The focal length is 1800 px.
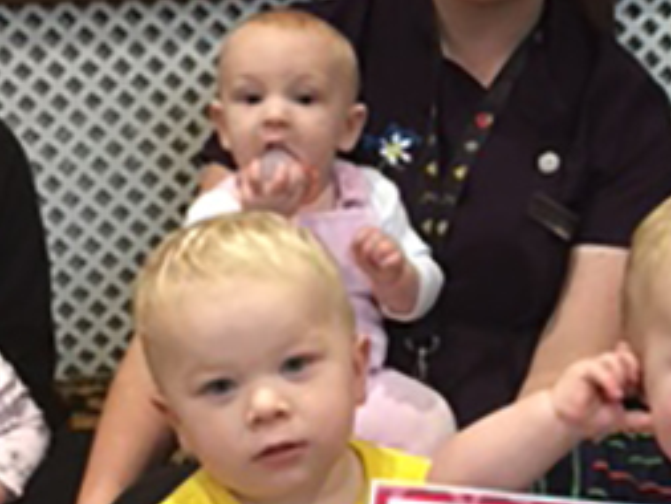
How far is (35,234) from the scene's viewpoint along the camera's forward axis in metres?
2.34

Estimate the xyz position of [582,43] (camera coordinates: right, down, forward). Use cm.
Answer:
(32, -27, 229)

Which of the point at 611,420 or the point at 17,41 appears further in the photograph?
the point at 17,41

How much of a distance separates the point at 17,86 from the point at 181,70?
253 millimetres

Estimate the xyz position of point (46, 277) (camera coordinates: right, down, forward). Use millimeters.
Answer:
(-362, 32, 2332)

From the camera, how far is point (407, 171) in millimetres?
2243

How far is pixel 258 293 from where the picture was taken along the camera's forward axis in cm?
151

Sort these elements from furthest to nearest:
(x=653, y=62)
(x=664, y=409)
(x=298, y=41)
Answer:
(x=653, y=62) > (x=298, y=41) > (x=664, y=409)

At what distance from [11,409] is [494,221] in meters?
0.61

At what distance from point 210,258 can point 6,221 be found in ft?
2.69

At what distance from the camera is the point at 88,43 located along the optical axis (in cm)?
276

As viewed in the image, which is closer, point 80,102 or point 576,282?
point 576,282

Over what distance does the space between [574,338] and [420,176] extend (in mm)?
280

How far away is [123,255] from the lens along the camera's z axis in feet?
9.28

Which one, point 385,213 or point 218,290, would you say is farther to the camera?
point 385,213

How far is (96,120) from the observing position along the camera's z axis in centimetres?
279

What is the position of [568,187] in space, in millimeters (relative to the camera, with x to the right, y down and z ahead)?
(288, -81, 2210)

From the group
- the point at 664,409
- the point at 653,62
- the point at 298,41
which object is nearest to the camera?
the point at 664,409

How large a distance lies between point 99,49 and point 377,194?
2.48 ft

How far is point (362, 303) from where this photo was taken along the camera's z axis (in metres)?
2.14

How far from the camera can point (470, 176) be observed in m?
2.22

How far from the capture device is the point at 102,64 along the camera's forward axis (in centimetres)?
276

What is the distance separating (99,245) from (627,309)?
4.62 feet
